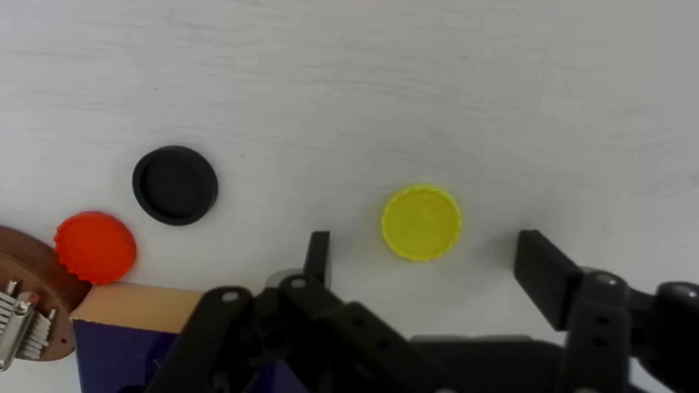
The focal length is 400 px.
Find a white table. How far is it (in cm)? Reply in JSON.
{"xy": [383, 82], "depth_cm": 14.8}
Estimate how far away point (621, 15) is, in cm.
13.7
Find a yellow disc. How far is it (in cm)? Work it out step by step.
Location: (420, 222)
Edge pixels: (380, 222), (461, 222)
Size in pixels = 461 - 380 = 81 px
Actual size ≈ 3.2 cm
Distance = focal length * actual size / size in pixels = 400 * 3.2 / 81 = 15.8 cm
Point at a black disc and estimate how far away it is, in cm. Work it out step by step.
Location: (175, 185)
Edge pixels: (152, 150), (198, 219)
Size in pixels = sqrt((198 - 152)^2 + (219 - 150)^2) = 83 px
Actual size ≈ 3.2 cm
Distance = focal length * actual size / size in pixels = 400 * 3.2 / 83 = 15.4 cm
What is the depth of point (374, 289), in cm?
17.7
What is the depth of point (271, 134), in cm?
15.6
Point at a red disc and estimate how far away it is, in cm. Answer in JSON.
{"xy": [95, 248], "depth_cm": 17.1}
